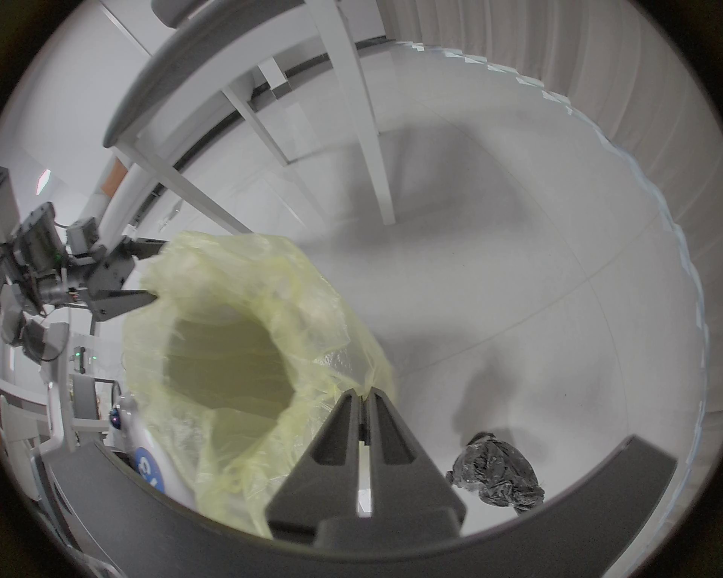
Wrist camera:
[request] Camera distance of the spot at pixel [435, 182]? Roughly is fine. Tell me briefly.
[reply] I'd say 16 inches.
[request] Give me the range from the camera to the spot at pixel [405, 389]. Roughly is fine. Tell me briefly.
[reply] Looks like 12 inches.
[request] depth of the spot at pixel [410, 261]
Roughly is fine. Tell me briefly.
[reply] Roughly 15 inches.
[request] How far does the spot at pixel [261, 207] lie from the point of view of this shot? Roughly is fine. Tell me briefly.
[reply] Maybe 22 inches.
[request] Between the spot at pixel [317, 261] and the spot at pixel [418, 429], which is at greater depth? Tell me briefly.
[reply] The spot at pixel [317, 261] is farther.
